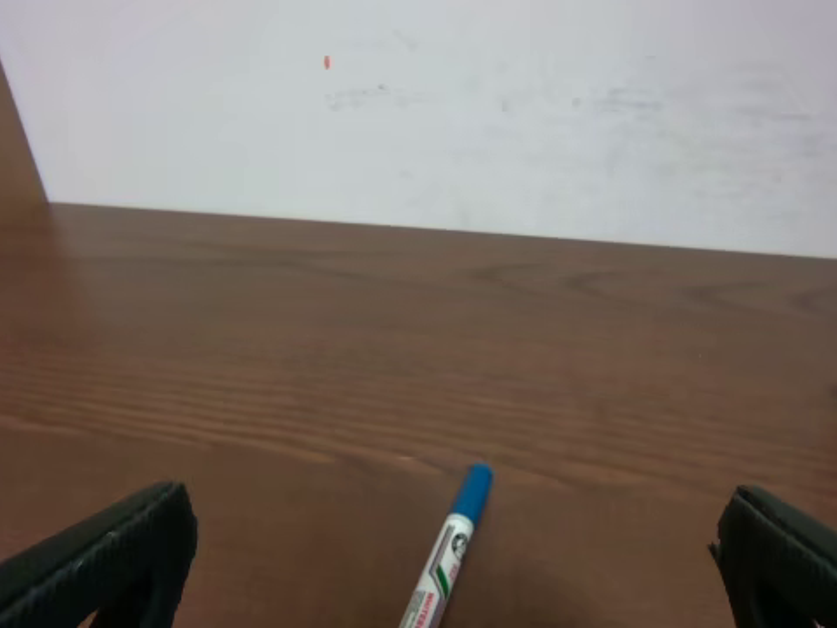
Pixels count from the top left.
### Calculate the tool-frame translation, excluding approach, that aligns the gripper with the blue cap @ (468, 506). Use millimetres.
9 millimetres right, 143 millimetres down.

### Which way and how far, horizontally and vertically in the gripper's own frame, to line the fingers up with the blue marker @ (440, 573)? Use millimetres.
5 millimetres left, 143 millimetres down.

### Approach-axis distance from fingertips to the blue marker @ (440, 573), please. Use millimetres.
106 millimetres.

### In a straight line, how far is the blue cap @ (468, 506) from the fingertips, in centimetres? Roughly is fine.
20 centimetres.

